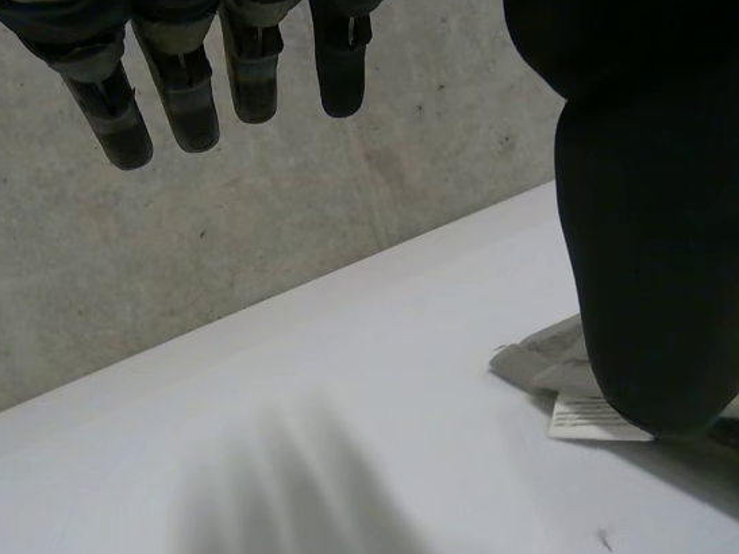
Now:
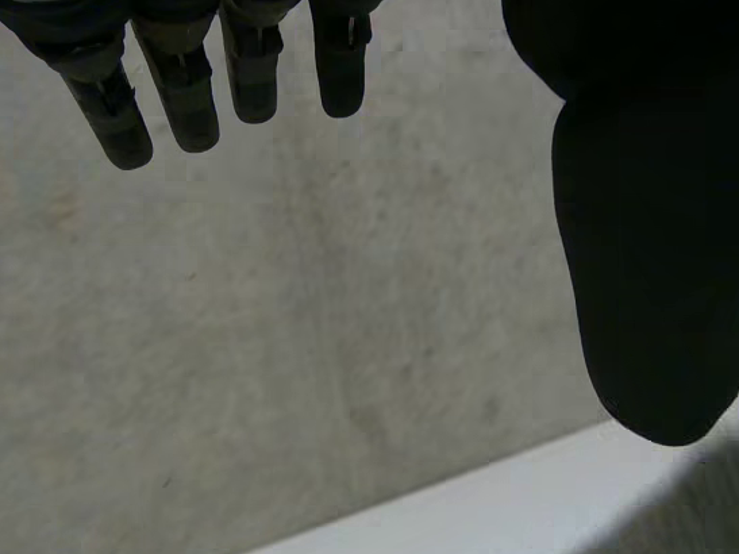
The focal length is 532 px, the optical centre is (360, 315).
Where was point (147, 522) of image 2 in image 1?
[193, 269]
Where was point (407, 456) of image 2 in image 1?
[427, 195]
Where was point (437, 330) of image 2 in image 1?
[448, 63]
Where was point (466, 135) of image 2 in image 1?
out of view
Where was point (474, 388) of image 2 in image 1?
[489, 124]
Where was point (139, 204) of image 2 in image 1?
out of view
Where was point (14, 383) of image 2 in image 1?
[37, 144]
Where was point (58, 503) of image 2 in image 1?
[109, 256]
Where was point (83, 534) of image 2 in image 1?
[138, 283]
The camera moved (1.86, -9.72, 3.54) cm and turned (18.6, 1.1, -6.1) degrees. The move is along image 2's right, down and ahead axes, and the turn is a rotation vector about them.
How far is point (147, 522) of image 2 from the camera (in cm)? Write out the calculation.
Same point in image 1: (193, 269)
Lens distortion: small
With the camera's turn undone = (193, 269) rotated by (-18.6, -1.1, 6.1) degrees = (175, 425)
Shift in y = 425 - 522 = -97 px
Pixels from centre = 425 - 315 = 110 px
Depth = (focal length × move down - pixels from centre × move ahead) / shift = (532 × (-9.72) - 110 × 3.54) / (-97) = (-5171.04 - 389.4) / (-97) = -5560.44 / (-97) = 57.3 cm
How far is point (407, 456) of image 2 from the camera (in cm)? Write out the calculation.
Same point in image 1: (427, 195)
Lens distortion: small
With the camera's turn undone = (427, 195) rotated by (-18.6, -1.1, 6.1) degrees = (418, 377)
Shift in y = 377 - 456 = -79 px
Pixels from centre = 377 - 315 = 62 px
Depth = (focal length × move down - pixels from centre × move ahead) / shift = (532 × (-9.72) - 62 × 3.54) / (-79) = (-5171.04 - 219.48) / (-79) = -5390.52 / (-79) = 68.2 cm
